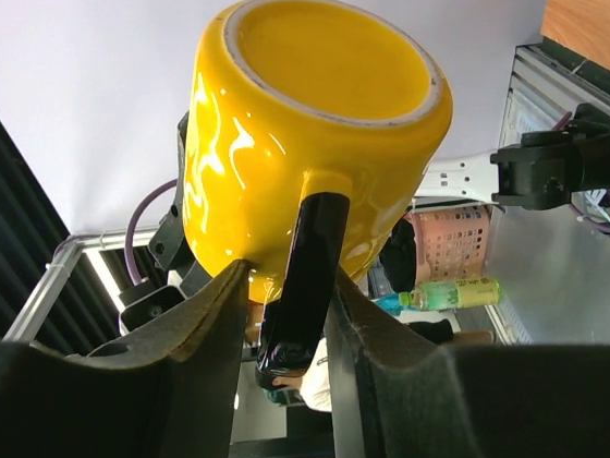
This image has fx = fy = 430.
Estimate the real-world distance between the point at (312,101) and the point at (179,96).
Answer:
It comes to 694 millimetres.
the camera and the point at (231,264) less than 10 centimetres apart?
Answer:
Nope
